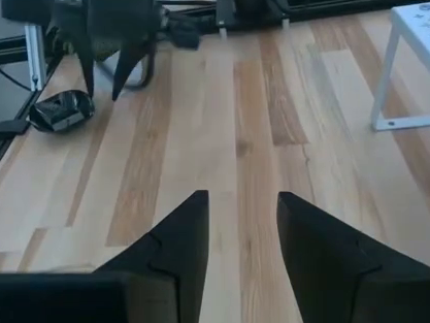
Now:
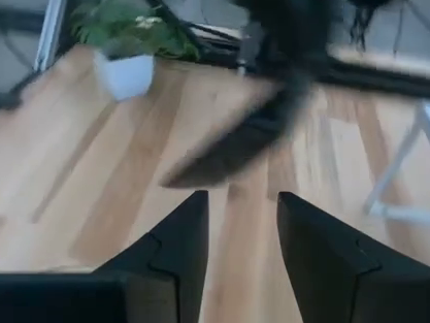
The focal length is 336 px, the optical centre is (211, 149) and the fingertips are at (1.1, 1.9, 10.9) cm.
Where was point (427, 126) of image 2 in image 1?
[402, 29]
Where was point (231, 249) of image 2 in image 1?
[249, 200]
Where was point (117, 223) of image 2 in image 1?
[141, 207]
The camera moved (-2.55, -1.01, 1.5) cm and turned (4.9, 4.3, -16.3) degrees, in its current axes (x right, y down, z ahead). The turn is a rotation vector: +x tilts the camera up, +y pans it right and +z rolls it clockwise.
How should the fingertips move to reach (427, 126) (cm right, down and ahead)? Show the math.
Same point in image 1: (402, 29)
Lens distortion: small
With the camera's turn undone = (402, 29) rotated by (-4.9, -4.3, 16.3) degrees = (387, 115)
Parallax in x = 387 − 427 = -40 px
Pixels from centre = 387 − 211 = 176 px
Depth = (focal length × move right − pixels from centre × move ahead) ÷ parallax = (336 × (-2.55) − 176 × 1.5) ÷ (-40) = (-856.8 − 264) ÷ (-40) = -1120.8 ÷ (-40) = 28.0 cm
Right of the camera ≈ 18.2 cm
Down from the camera ≈ -1.9 cm
Offset = (right, down, depth) − fingertips = (18.2, -1.9, 28.0) − (1.1, 1.9, 10.9) = (17.1, -3.8, 17.1) cm
Between the fingers? no
